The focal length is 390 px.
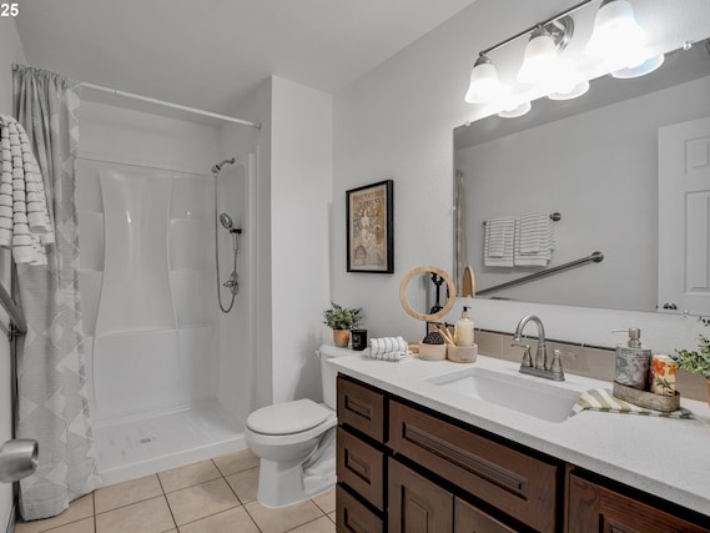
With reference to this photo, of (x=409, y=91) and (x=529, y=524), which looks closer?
(x=529, y=524)

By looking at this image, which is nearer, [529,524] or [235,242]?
[529,524]

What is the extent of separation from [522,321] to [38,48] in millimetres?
2845

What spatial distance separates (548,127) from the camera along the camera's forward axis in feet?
4.96

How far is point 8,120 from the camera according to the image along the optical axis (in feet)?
4.51

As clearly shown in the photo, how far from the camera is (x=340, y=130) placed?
8.71 feet

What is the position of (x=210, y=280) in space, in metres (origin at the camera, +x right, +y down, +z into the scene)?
(-1.28, 0.12, 3.44)

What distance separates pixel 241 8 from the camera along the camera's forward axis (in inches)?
72.6

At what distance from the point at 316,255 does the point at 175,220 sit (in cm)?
145

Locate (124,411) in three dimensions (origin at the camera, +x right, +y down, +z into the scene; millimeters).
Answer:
(-1786, 1120, 3023)

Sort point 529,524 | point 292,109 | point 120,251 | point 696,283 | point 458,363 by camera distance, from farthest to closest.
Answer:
point 120,251
point 292,109
point 458,363
point 696,283
point 529,524

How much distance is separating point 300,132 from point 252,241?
802mm

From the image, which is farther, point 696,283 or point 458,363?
point 458,363

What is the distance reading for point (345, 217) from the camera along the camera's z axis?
2615 mm

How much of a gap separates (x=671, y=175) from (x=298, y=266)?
6.45ft

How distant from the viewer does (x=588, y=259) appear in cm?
138

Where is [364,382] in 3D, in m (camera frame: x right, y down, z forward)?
(0.04, 0.43, 1.45)

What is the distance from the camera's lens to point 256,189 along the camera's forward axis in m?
2.67

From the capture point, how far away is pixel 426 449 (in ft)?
3.84

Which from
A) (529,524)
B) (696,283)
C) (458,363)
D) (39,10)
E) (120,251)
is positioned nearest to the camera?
(529,524)

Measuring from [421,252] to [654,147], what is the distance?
1060 millimetres

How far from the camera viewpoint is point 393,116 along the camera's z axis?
7.26 feet

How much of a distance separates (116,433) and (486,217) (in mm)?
2864
